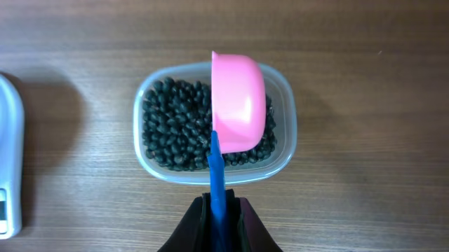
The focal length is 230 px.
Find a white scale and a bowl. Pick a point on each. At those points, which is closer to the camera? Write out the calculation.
White scale: pixel (11, 106), depth ~ 28.2 cm
Bowl: pixel (250, 172), depth ~ 22.3 cm
Compare the depths: 22.3 < 28.2
Closer to the camera: bowl
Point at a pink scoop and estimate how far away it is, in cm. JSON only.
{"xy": [239, 96], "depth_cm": 13.9}
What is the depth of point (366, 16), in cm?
31.1
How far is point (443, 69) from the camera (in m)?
0.30
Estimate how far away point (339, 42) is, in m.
0.31
